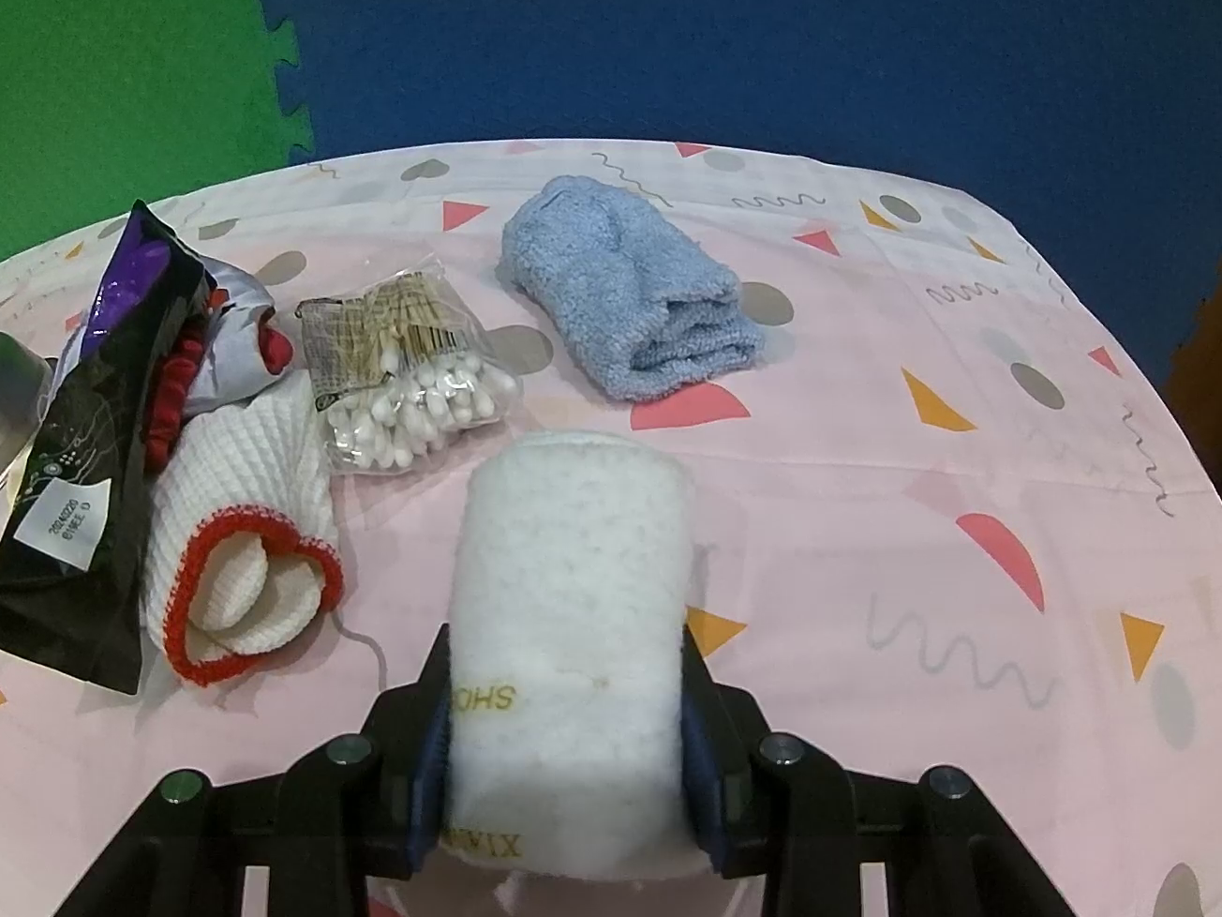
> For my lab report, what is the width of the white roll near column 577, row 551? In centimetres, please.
3.9 centimetres
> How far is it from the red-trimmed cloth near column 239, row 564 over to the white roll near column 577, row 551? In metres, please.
0.072 metres
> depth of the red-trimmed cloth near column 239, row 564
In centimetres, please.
10.9 centimetres
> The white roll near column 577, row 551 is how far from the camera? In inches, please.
3.9 inches
